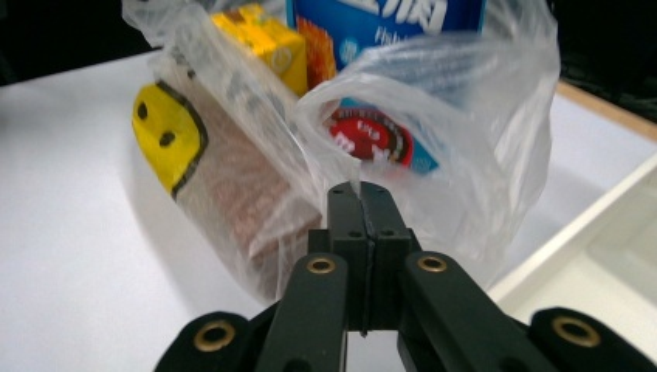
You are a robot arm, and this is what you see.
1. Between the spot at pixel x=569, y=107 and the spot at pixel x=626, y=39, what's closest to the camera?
the spot at pixel x=569, y=107
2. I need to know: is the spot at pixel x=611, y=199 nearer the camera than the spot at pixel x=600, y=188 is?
yes
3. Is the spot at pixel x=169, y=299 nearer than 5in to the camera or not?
no
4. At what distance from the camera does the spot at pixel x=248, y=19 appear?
8.6in or so.
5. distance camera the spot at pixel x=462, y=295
The depth is 2.4in.
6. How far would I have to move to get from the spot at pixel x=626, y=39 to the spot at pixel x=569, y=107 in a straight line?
The distance is about 56.2in.
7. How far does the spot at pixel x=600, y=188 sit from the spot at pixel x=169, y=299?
Just about 13.0in.
